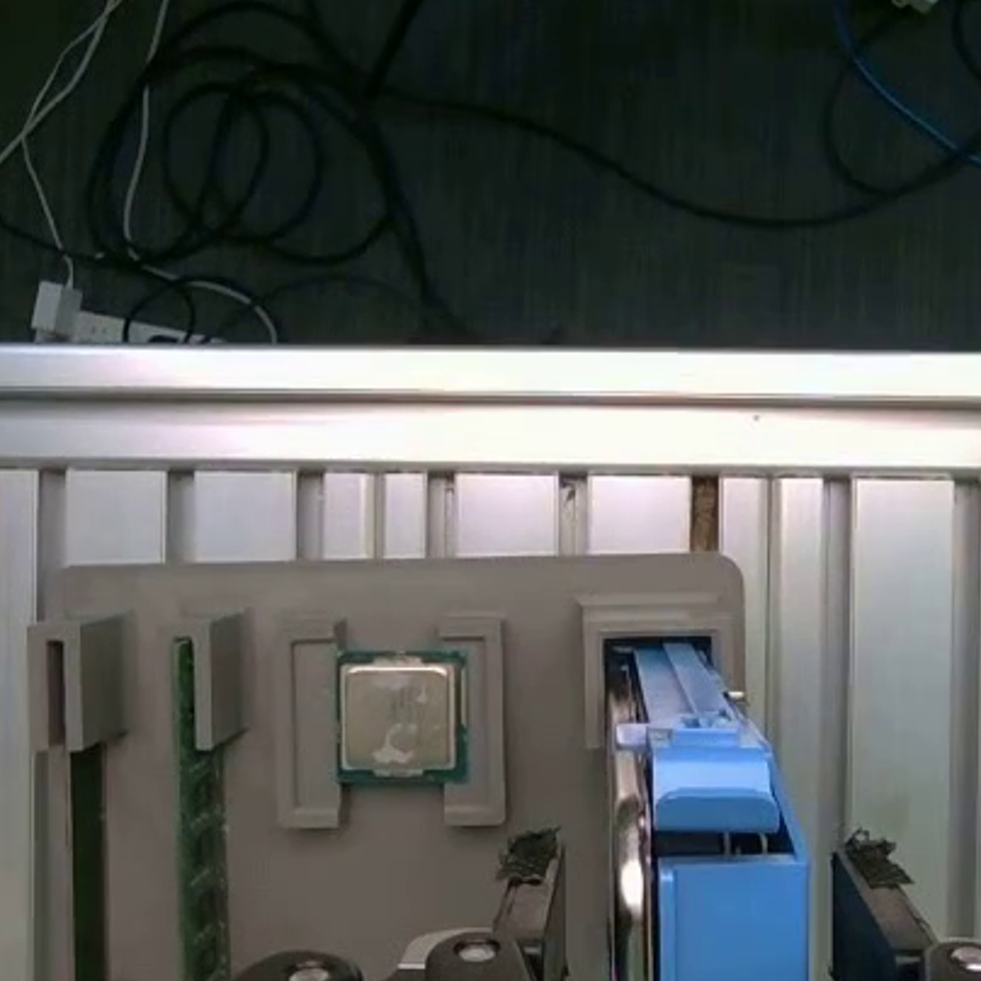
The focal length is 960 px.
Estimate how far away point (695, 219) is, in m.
1.11
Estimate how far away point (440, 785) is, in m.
0.28
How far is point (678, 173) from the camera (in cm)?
111.3
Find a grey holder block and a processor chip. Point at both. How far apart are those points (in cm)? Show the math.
Grey holder block: pixel (479, 800), depth ≈ 27.2 cm
Processor chip: pixel (397, 698), depth ≈ 26.9 cm
Difference across the image ≈ 3.7 cm
Depth difference = 27.2 - 26.9 = 0.3 cm
Straight-line distance = √(difference across the image² + depth difference²) = √(3.7² + 0.3²) = 3.7 cm
